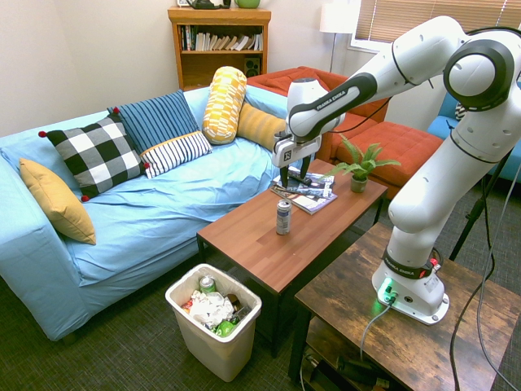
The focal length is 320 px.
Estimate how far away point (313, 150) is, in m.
1.08
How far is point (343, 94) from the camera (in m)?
0.74
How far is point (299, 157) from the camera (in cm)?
105.1
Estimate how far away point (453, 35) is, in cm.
61.1
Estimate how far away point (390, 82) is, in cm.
70.4
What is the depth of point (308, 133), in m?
0.84
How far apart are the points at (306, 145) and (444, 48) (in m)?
0.49
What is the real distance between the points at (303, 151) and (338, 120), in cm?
18.6
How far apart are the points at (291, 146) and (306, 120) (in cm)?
18.1
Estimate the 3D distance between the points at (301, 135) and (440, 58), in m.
0.34
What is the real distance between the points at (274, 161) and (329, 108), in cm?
27.4
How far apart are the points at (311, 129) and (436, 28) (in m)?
0.33
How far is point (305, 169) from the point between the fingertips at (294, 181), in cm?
5.7
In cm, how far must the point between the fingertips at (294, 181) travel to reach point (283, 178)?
6.1
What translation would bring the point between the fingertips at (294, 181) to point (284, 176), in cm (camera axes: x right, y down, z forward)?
-3.8, -1.3, -5.8
